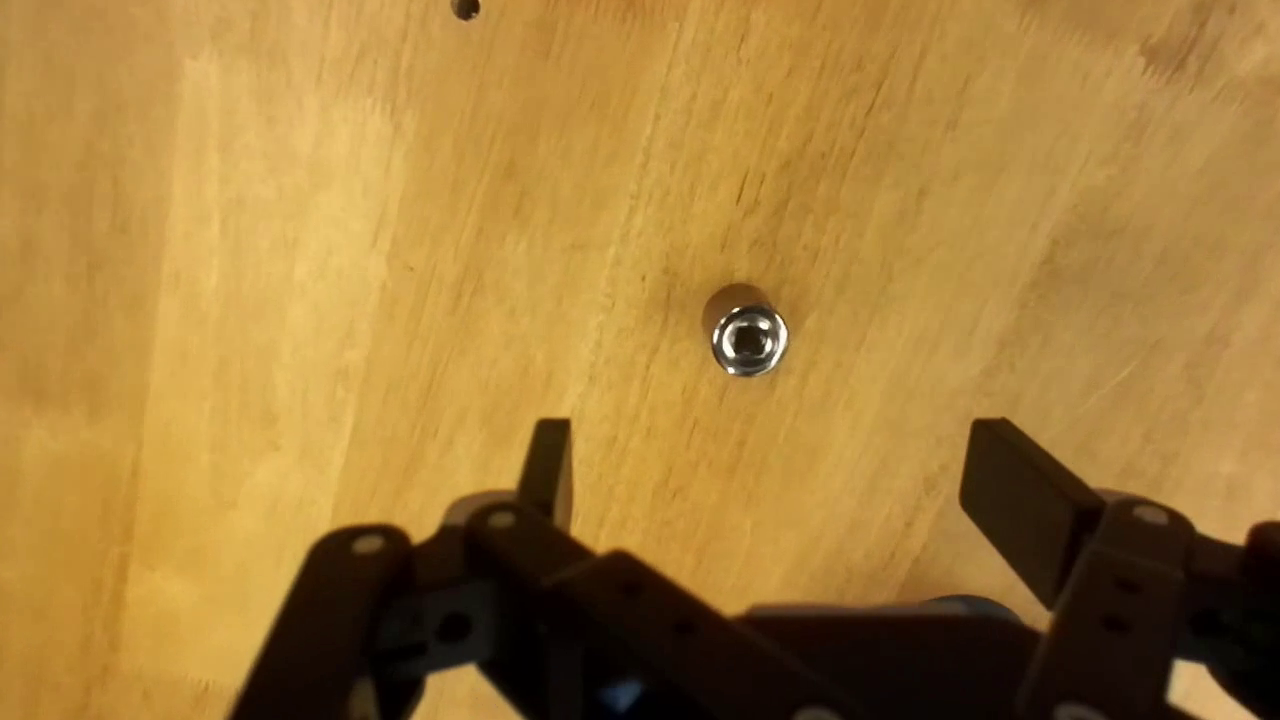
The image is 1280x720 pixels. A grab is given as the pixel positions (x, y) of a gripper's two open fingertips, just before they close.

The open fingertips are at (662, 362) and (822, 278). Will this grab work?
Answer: Yes

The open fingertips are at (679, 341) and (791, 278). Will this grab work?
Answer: Yes

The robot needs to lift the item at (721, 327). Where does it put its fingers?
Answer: [[683, 353], [802, 292]]

